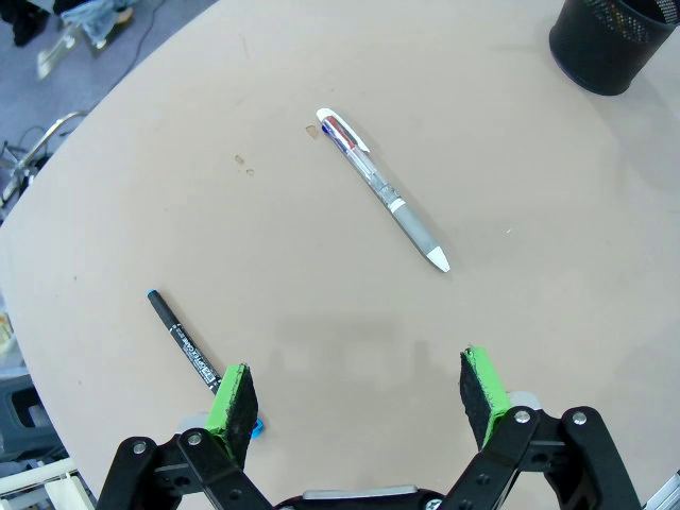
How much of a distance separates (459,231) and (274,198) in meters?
0.13

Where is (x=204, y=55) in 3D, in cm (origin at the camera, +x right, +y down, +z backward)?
(-11.9, -18.1, -29.3)

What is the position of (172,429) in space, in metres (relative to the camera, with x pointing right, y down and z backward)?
(-0.130, 0.132, -0.262)

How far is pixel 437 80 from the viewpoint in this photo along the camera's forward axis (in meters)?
0.26

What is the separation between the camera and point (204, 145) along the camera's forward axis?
28.1 centimetres

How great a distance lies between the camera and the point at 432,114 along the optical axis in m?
0.25

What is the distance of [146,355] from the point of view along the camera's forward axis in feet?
0.89

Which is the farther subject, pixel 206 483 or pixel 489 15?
pixel 489 15

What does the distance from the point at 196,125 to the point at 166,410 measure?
0.749 feet

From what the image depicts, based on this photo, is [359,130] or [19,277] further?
[19,277]

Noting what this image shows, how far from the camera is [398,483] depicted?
231 mm

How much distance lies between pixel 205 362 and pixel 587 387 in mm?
267

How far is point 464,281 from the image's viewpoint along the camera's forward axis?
0.783ft

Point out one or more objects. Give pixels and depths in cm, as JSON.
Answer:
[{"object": "dark pen", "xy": [182, 338], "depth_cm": 25.8}]

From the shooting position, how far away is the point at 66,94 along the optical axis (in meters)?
1.47

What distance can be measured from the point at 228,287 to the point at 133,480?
0.643 feet

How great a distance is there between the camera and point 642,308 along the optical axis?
0.21m

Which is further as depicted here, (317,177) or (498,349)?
(317,177)
